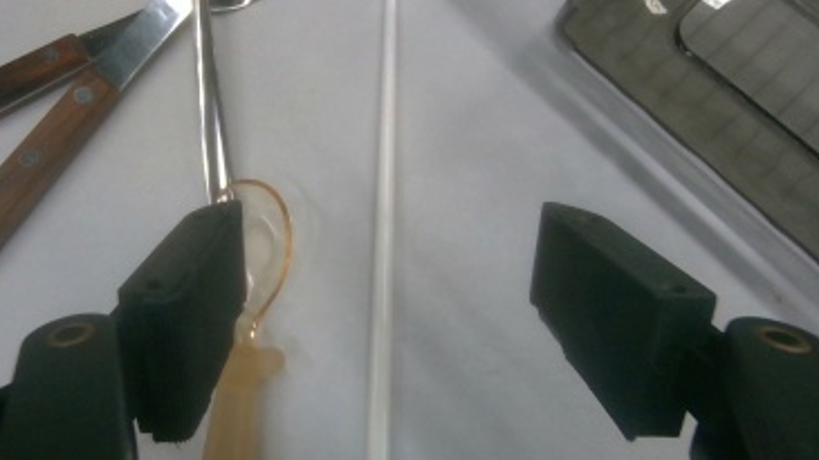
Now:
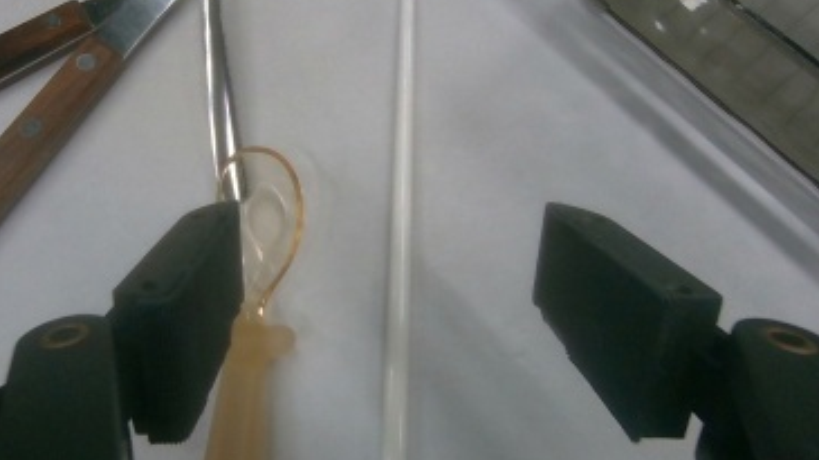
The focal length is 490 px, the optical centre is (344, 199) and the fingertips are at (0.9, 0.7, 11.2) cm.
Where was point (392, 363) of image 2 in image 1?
[376, 381]
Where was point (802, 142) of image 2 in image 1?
[749, 174]
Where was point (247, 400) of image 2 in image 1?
[240, 417]
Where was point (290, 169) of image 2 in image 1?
[279, 199]
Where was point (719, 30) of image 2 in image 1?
[673, 71]
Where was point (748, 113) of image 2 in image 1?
[702, 147]
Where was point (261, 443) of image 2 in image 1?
[253, 458]
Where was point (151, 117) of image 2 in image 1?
[146, 148]
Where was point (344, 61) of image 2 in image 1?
[330, 95]
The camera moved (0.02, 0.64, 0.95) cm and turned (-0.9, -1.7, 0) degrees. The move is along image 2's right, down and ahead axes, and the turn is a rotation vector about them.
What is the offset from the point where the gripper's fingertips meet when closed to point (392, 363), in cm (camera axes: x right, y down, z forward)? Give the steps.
Same point in image 1: (376, 381)
Lens distortion: small
With the camera's turn undone = (376, 381) rotated by (0.9, 1.7, 0) degrees = (390, 373)
Parallax in y = 373 - 363 = 10 px
Pixels from centre = 373 - 199 = 174 px
Depth = (focal length × move down - pixels from centre × move ahead) / parallax = (490 × 0.64 - 174 × 0.95) / 10 = (313.6 - 165.3) / 10 = 148.3 / 10 = 14.8 cm
Right of the camera = (x - centre x) × depth / focal length = (392 - 344) × 14.8 / 490 = 1.4 cm
Down from the camera = (y - centre y) × depth / focal length = (363 - 199) × 14.8 / 490 = 5.0 cm
Offset = (right, down, depth) - fingertips = (1.4, 5.0, 14.8) - (0.9, 0.7, 11.2) = (0.5, 4.3, 3.6) cm
Between the fingers? no
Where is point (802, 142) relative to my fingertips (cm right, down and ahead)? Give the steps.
Same point in image 1: (749, 174)
Lens distortion: small
With the camera's turn undone = (749, 174) rotated by (0.9, 1.7, 0) degrees = (774, 166)
Parallax in x = 774 - 802 = -28 px
Pixels from centre = 774 - 344 = 430 px
Depth = (focal length × move right - pixels from centre × move ahead) / parallax = (490 × 0.02 - 430 × 0.95) / (-28) = (9.8 - 408.5) / (-28) = -398.7 / (-28) = 14.2 cm
Right of the camera = (x - centre x) × depth / focal length = (802 - 344) × 14.2 / 490 = 13.3 cm
Down from the camera = (y - centre y) × depth / focal length = (142 - 199) × 14.2 / 490 = -1.7 cm
Offset = (right, down, depth) - fingertips = (13.3, -1.7, 14.2) - (0.9, 0.7, 11.2) = (12.4, -2.4, 3.0) cm
Between the fingers? no
